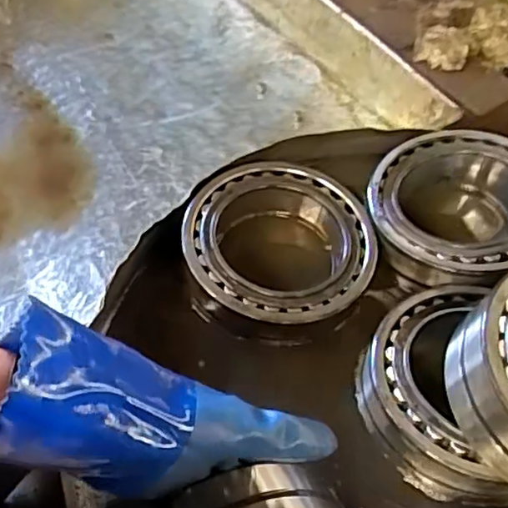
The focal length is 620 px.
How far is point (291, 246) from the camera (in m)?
0.521
